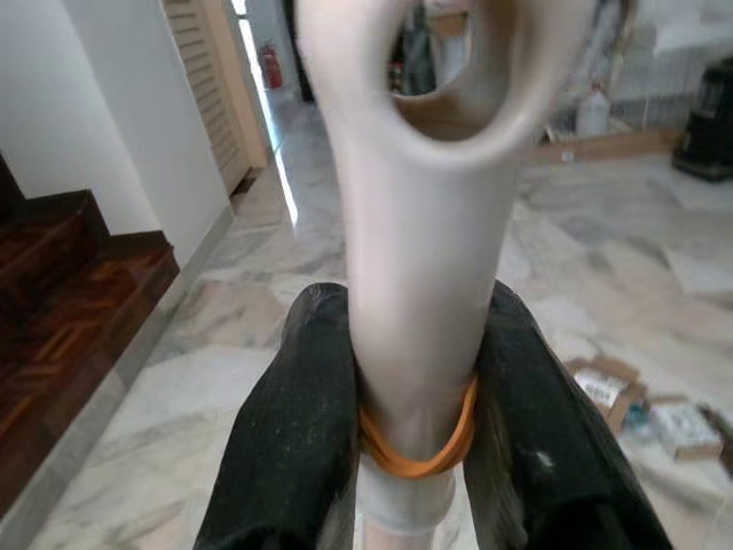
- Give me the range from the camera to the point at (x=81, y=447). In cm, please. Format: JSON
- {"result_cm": 104.5}
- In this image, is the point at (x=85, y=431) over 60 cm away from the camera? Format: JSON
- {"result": true}
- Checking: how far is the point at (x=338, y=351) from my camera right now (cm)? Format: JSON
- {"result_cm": 6.9}
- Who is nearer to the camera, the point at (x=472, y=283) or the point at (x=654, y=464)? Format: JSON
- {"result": "point at (x=472, y=283)"}
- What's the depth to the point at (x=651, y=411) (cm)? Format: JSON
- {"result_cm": 93.8}
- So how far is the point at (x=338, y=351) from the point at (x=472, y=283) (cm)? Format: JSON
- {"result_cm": 2.2}
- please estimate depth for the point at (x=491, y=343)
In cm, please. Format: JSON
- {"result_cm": 7.3}
